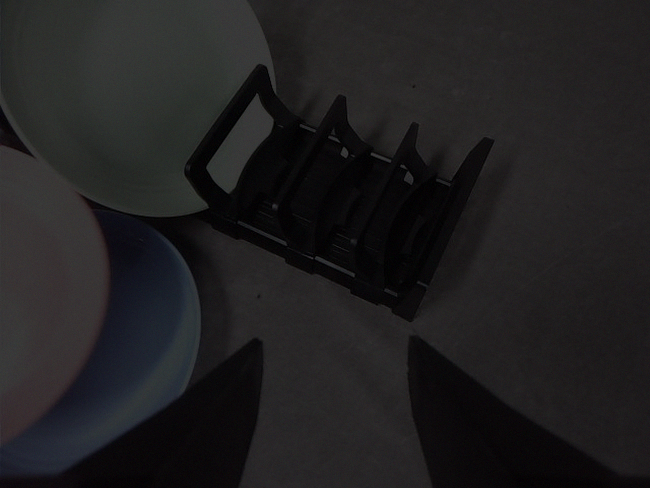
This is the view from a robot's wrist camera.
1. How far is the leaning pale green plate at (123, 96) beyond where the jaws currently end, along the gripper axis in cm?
24.3 centimeters forward.
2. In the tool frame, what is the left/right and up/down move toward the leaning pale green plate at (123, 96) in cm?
Shift 15.1 centimeters to the left and 5.0 centimeters up.
